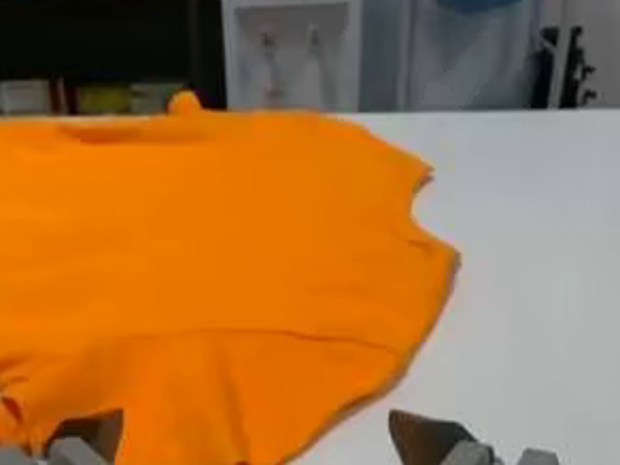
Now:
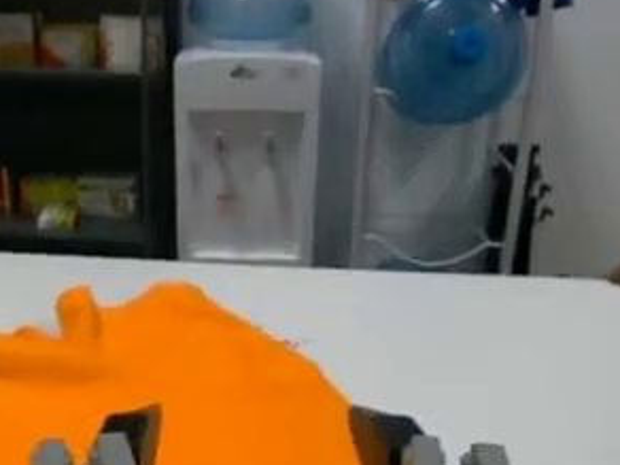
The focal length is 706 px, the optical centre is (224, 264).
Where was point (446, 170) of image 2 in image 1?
[489, 59]
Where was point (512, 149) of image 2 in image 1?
[554, 32]
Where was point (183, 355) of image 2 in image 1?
[259, 174]
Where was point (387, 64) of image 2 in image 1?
out of view
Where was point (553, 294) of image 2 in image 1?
[576, 122]
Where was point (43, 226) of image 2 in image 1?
hidden
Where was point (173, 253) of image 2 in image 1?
hidden
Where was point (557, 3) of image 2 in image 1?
out of view
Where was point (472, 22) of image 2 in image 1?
out of view
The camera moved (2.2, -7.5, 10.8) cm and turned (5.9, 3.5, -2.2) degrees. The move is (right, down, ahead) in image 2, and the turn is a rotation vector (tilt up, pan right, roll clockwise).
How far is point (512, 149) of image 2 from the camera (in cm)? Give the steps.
Same point in image 1: (554, 32)
Lens distortion: small
Corrected for the turn = (554, 32) rotated by (-5.9, -3.5, 2.2) degrees = (502, 126)
Disparity in y = 126 - 149 = -23 px
Pixels from centre = 126 - 264 = -138 px
Depth = (focal length * move down - pixels from centre * move ahead) / disparity = (706 * (-7.5) - (-138) * 10.8) / (-23) = (-5295 - (-1490.4)) / (-23) = -3804.6 / (-23) = 165.4 cm
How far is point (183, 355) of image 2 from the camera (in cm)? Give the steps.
Same point in image 1: (259, 174)
Lens distortion: small
Corrected for the turn = (259, 174) rotated by (-5.9, -3.5, 2.2) degrees = (218, 248)
Disparity in y = 248 - 355 = -107 px
Pixels from centre = 248 - 264 = -16 px
Depth = (focal length * move down - pixels from centre * move ahead) / disparity = (706 * (-7.5) - (-16) * 10.8) / (-107) = (-5295 - (-172.8)) / (-107) = -5122.2 / (-107) = 47.9 cm
